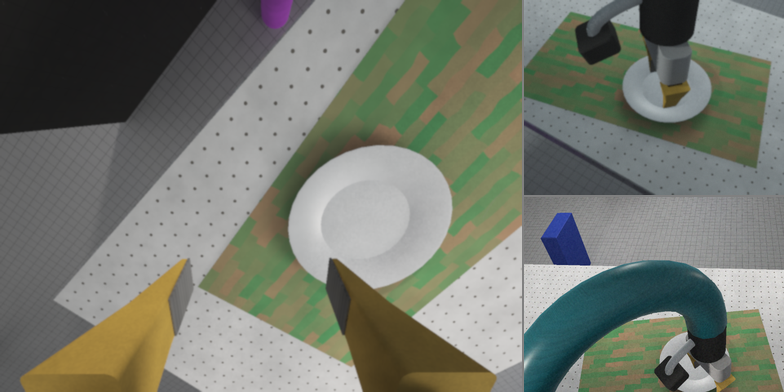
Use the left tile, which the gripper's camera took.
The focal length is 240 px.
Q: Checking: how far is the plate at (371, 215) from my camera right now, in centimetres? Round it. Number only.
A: 27
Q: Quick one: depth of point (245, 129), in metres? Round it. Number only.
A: 0.25
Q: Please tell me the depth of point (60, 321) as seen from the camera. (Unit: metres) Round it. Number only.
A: 1.24
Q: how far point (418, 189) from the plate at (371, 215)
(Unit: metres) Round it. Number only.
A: 0.05
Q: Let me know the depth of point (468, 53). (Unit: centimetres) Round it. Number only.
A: 22
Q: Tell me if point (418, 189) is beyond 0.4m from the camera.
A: no
